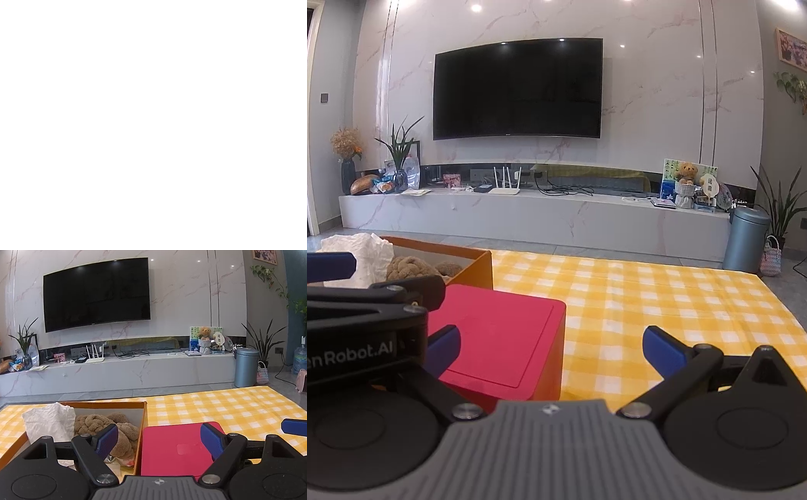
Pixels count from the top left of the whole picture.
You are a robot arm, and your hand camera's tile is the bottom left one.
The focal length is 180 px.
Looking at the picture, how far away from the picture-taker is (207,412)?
0.515 meters

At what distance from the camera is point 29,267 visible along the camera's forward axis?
5.107 ft

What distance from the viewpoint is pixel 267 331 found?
70.14 inches

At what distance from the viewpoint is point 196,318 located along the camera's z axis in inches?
74.60

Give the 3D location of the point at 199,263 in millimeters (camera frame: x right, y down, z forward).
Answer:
(499, -1253, 1696)

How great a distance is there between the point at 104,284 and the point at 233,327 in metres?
1.531

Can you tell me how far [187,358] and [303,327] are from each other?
1984mm

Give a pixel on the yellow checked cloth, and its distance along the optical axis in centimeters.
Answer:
(242, 408), 51.8 centimeters

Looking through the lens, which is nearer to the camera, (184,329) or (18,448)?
(18,448)

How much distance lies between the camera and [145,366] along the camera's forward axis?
1.759 meters

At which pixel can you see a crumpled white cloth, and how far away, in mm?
[48,423], 266 mm

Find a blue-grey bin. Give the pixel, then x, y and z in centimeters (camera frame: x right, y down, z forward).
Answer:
[246,367], at (90.8, -7.9, 160.2)

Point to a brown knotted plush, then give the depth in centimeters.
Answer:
[127, 432], 28.7 centimeters

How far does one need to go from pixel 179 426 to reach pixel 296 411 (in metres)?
0.475

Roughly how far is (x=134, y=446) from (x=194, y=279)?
76.38 inches

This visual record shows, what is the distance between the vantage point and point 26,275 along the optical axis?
5.189ft

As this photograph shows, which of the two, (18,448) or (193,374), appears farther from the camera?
(193,374)

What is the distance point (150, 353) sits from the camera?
6.368 feet

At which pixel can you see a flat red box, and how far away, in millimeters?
(177,451), 212 millimeters

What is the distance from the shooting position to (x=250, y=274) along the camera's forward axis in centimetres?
175.1

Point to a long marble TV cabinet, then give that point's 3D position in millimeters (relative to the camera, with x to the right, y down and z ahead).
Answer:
[110,377], at (-428, 22, 1769)

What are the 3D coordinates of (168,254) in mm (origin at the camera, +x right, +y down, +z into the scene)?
(157, -1322, 1652)

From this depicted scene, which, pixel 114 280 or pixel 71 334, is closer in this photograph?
pixel 114 280
